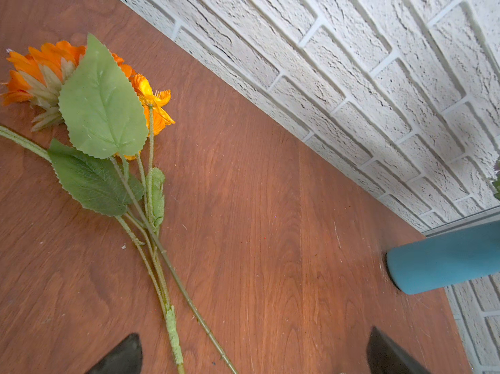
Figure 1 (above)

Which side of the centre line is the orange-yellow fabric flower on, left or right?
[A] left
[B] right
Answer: [A]
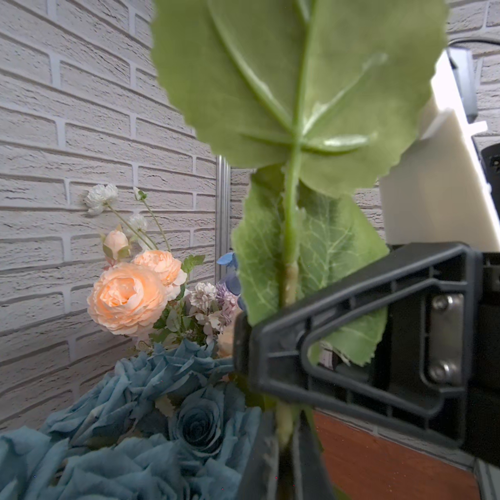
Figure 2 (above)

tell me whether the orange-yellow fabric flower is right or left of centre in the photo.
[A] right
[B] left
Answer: [B]
